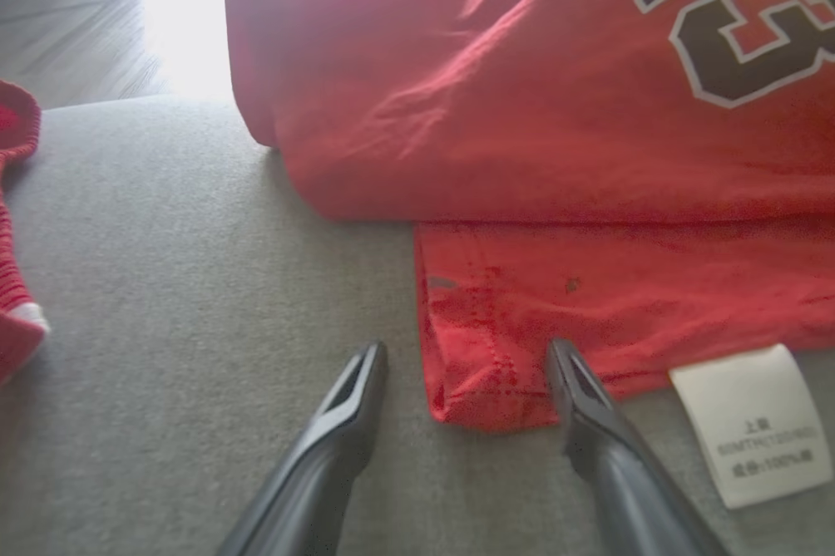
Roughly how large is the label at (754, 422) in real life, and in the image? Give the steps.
Actual span ≈ 3.1 cm
Opposite edges: (732, 356), (779, 497)
Span in pixels = √((779 − 732)² + (497 − 356)²) = 149 px
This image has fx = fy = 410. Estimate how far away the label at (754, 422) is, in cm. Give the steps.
Distance = focal length × actual span ÷ span in pixels = 410 × 3.1 ÷ 149 = 8.5 cm
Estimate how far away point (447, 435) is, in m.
0.095
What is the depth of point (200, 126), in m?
0.192
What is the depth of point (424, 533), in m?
0.083
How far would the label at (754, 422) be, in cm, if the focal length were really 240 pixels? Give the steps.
Distance = focal length × actual span ÷ span in pixels = 240 × 3.1 ÷ 149 = 5.0 cm
